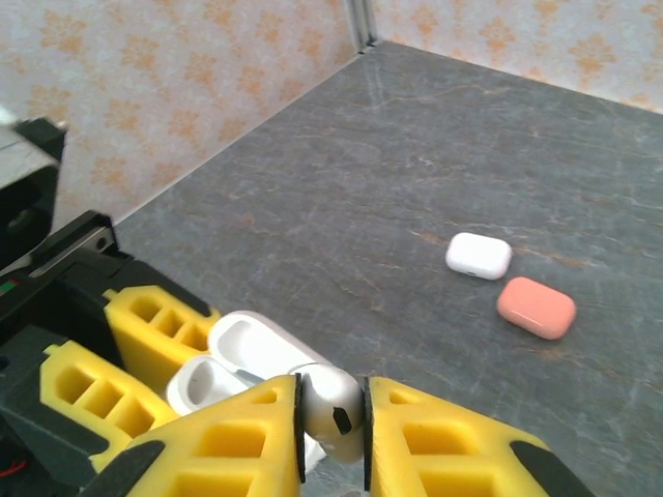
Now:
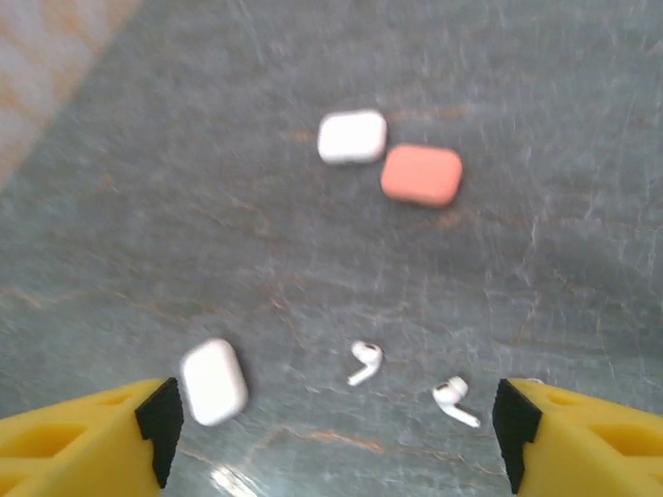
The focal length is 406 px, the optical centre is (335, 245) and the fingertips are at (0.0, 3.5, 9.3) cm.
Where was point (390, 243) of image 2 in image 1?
[492, 357]
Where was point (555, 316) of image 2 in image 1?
[644, 479]
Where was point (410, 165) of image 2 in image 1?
[528, 295]
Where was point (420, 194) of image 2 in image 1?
[531, 323]
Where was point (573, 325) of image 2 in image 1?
[660, 493]
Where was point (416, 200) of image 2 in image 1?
[527, 327]
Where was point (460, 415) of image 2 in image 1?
out of view
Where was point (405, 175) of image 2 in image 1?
[521, 302]
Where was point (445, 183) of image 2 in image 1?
[557, 321]
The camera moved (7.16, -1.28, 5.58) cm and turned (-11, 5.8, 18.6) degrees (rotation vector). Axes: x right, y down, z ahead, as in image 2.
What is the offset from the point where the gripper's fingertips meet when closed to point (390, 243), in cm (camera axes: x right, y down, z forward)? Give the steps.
In image 1: (492, 357)
Lens distortion: small
Without the rotation = (492, 357) rotated by (11, -5.8, -18.6) degrees = (458, 229)
Parallax in x = 458 − 390 = 68 px
Pixels from centre = 458 − 335 = 123 px
Depth = (focal length × move right − pixels from centre × move ahead) ÷ parallax = (406 × 7.16 − 123 × 5.58) ÷ 68 = (2906.96 − 686.34) ÷ 68 = 2220.62 ÷ 68 = 32.7 cm
Right of the camera = (x − centre x) × depth ÷ focal length = (390 − 335) × 32.7 ÷ 406 = 4.4 cm
Down from the camera = (y − centre y) × depth ÷ focal length = (243 − 245) × 32.7 ÷ 406 = -0.2 cm
Offset = (right, down, depth) − fingertips = (4.4, -0.2, 32.7) − (0.0, 3.5, 9.3) = (4.4, -3.7, 23.4) cm
Between the fingers? no
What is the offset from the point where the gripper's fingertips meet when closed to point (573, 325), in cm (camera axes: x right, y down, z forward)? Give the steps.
In image 1: (660, 493)
Lens distortion: too large to triangulate
Depth by eye ≈ 25.5 cm
Right of the camera ≈ 15.1 cm
Down from the camera ≈ 5.1 cm
Offset = (right, down, depth) − fingertips = (15.1, 5.1, 25.5) − (0.0, 3.5, 9.3) = (15.1, 1.6, 16.2) cm
Between the fingers? no
